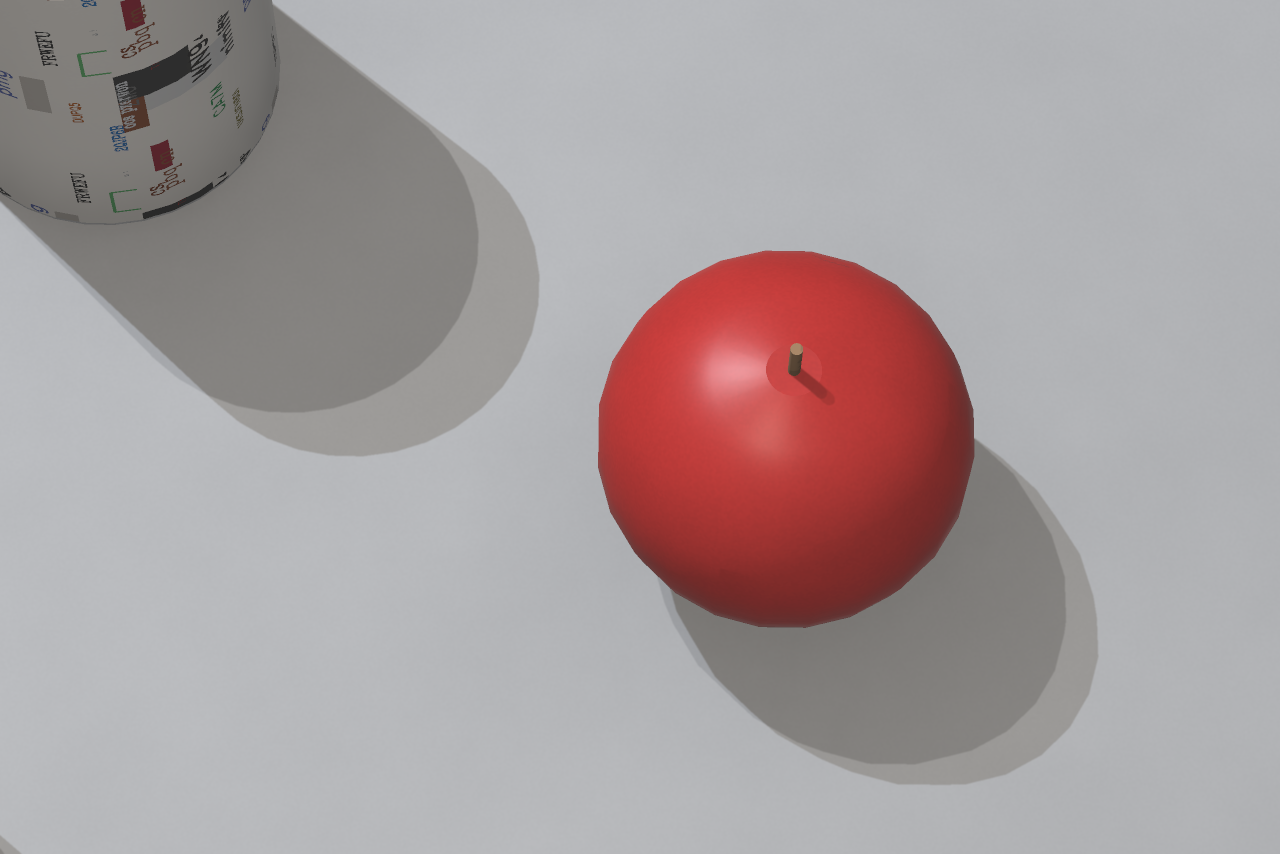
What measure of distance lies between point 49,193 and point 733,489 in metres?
0.173

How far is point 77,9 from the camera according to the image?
804 mm

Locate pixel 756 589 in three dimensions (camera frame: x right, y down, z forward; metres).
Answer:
(0.023, 0.032, 0.820)

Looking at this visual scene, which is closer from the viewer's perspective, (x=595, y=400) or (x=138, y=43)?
(x=138, y=43)

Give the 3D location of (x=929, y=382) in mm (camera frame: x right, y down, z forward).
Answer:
(57, -9, 820)

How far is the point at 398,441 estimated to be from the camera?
87.9 cm

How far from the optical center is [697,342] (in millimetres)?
817

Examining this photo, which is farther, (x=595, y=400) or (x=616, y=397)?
(x=595, y=400)

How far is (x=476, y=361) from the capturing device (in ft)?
2.909

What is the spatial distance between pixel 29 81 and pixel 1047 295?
22.3cm

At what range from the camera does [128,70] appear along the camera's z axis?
2.727 feet

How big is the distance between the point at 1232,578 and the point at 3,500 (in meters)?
0.258

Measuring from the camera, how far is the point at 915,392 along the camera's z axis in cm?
81.6

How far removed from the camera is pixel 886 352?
32.13 inches

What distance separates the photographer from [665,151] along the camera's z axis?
90.7cm

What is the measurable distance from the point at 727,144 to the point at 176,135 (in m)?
0.123

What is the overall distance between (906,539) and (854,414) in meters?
0.029

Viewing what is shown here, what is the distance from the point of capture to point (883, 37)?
0.918 m

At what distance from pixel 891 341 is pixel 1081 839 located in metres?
0.113

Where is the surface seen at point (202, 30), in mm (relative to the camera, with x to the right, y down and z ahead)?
(-88, -80, 835)
